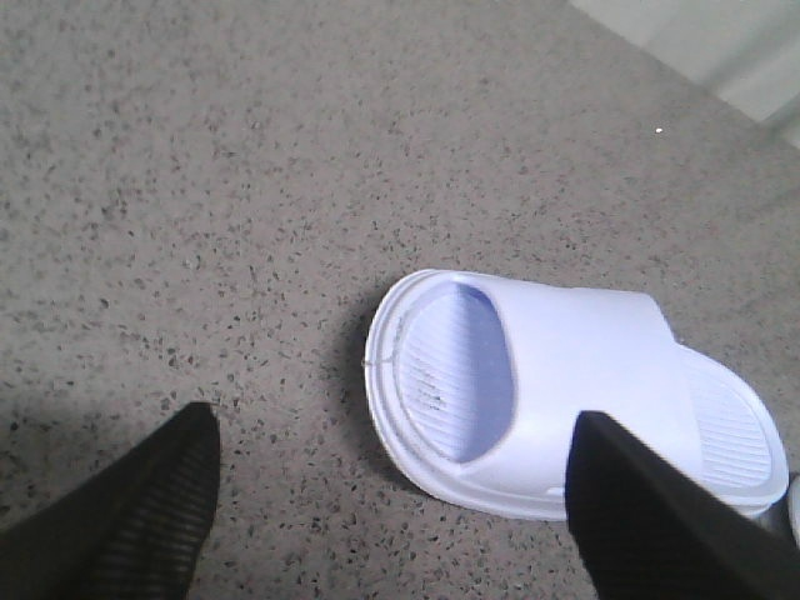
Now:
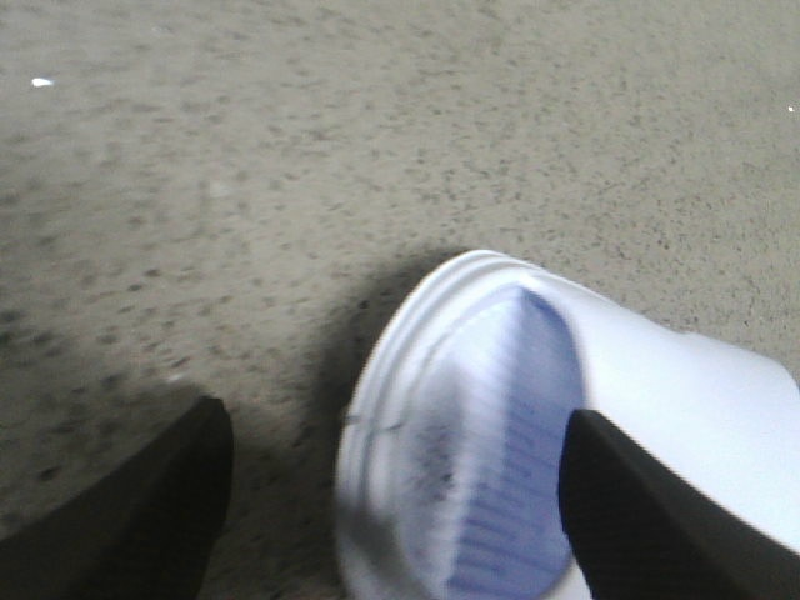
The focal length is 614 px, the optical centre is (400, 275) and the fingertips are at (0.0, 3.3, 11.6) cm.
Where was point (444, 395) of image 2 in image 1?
[419, 346]
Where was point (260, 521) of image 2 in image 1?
[333, 447]
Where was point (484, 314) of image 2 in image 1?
[435, 302]
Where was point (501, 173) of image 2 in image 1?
[433, 224]
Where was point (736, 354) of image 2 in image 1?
[613, 293]
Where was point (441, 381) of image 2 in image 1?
[415, 338]
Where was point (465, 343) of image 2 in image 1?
[425, 317]
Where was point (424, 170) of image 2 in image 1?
[379, 233]
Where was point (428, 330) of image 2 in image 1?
[397, 310]
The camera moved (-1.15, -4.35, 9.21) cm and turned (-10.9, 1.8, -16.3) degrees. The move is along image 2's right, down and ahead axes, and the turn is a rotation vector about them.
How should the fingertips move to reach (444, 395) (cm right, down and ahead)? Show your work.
Same point in image 1: (419, 346)
Lens distortion: small
With the camera's turn undone = (419, 346) rotated by (10.9, -1.8, 16.3) degrees = (396, 230)
Shift in y = 230 − 395 = -165 px
Pixels from centre = 230 − 275 = -45 px
Depth = (focal length × move down − pixels from centre × move ahead) / shift = (614 × (-4.35) − (-45) × 9.21) / (-165) = (-2670.9 − (-414.45)) / (-165) = -2256.45 / (-165) = 13.7 cm
Right of the camera = (x − centre x) × depth / focal length = (444 − 400) × 13.7 / 614 = 1.0 cm
Down from the camera = (y − centre y) × depth / focal length = (395 − 275) × 13.7 / 614 = 2.7 cm
From the fingertips = (right, down, depth) − fingertips = (1.0, 2.7, 13.7) − (0.0, 3.3, 11.6) = (1.0, -0.6, 2.1) cm
If I closed now, would that point be between the fingertips? no
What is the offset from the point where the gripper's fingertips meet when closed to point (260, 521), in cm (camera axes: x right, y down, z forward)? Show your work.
Same point in image 1: (333, 447)
Lens distortion: small
With the camera's turn undone = (333, 447) rotated by (10.9, -1.8, 16.3) degrees = (288, 301)
Shift in y = 301 − 521 = -220 px
Pixels from centre = 301 − 275 = 26 px
Depth = (focal length × move down − pixels from centre × move ahead) / shift = (614 × (-4.35) − 26 × 9.21) / (-220) = (-2670.9 − 239.46) / (-220) = -2910.36 / (-220) = 13.2 cm
Right of the camera = (x − centre x) × depth / focal length = (260 − 400) × 13.2 / 614 = -3.0 cm
Down from the camera = (y − centre y) × depth / focal length = (521 − 275) × 13.2 / 614 = 5.3 cm
From the fingertips = (right, down, depth) − fingertips = (-3.0, 5.3, 13.2) − (0.0, 3.3, 11.6) = (-3.0, 2.0, 1.6) cm
If I closed now, would that point be between the fingertips? no
